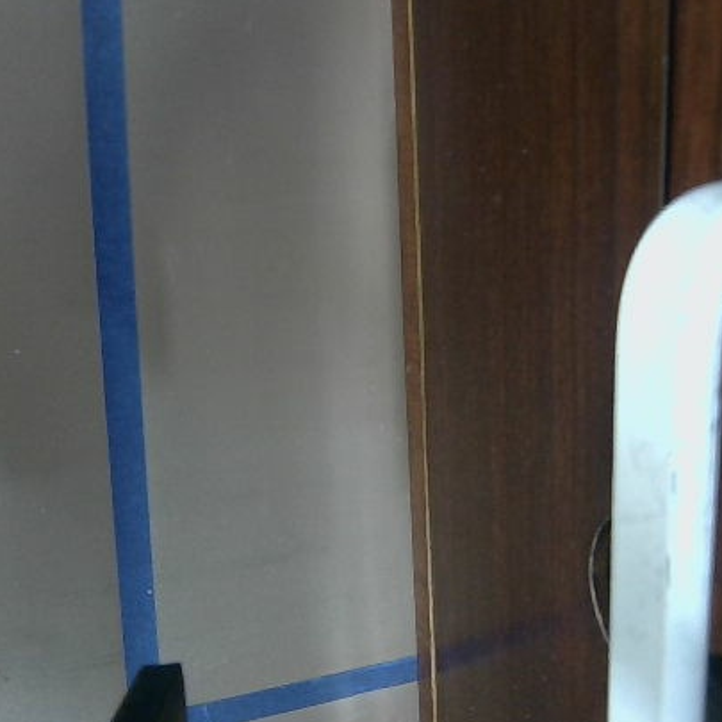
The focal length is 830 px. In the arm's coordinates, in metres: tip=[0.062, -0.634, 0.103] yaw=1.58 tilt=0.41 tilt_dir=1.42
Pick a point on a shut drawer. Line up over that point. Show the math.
Shut drawer: pixel (712, 57)
Going straight down, the gripper lands at: (274, 511)
Gap right in the picture ≈ 0.042 m
Gap up in the picture ≈ 0.113 m
Picture right, in the arm's axes = (cos(yaw), sin(yaw)) = (cos(1.58), sin(1.58)) = (-0.009, 1.000)
Picture up, in the arm's axes = (-sin(yaw), cos(yaw)) = (-1.000, -0.009)
Move = gap right × picture right + gap up × picture up = 0.042 × (-0.009, 1.000) + 0.113 × (-1.000, -0.009) = (-0.113, 0.041) m
New position = tip + move = (0.062, -0.634) + (-0.113, 0.041) = (-0.051, -0.593) m
Length of the move = √((-0.113)² + 0.041²) = 0.120 m
Lined up already (within 0.02 m)? 0.120 ≥ 0.02, so no
